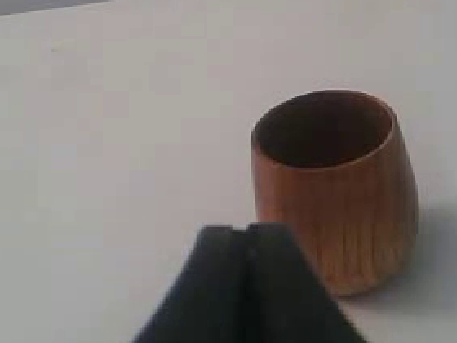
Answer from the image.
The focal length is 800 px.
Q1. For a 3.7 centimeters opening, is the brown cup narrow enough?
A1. no

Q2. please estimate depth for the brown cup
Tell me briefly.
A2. The brown cup sits 32.2 centimeters from the camera.

